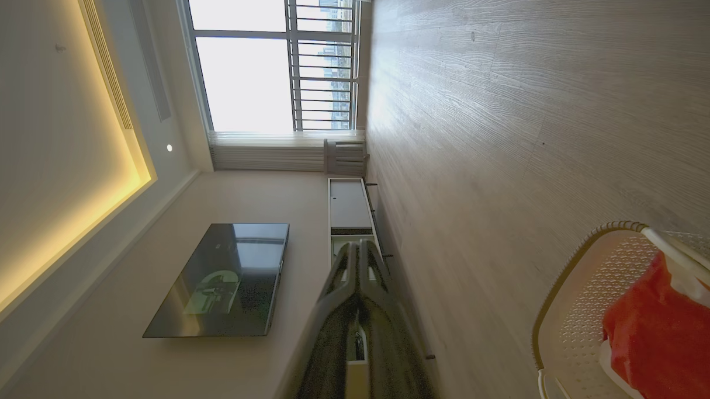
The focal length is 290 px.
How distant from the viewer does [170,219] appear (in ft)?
9.37

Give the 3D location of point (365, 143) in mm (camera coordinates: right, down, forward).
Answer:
(134, -707, 3675)

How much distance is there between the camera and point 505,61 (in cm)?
79.2

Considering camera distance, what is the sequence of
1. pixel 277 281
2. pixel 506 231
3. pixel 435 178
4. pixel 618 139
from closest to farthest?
1. pixel 618 139
2. pixel 506 231
3. pixel 435 178
4. pixel 277 281

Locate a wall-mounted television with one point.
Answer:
[222, 279]

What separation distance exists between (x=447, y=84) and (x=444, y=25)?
0.828 ft

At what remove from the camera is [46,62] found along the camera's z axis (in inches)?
71.18

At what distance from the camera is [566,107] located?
1.924 feet

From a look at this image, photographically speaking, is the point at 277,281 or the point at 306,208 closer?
the point at 277,281

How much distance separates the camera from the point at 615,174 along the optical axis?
0.48 m

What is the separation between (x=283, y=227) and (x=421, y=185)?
1462mm

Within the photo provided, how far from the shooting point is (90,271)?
2191mm

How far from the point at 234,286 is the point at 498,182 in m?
1.79

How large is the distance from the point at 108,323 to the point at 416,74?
2.45 m

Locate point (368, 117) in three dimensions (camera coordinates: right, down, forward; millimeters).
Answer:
(170, -1028, 3660)

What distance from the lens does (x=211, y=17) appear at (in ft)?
10.83

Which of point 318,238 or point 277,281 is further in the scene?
point 318,238

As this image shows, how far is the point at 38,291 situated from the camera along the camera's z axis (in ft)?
5.78
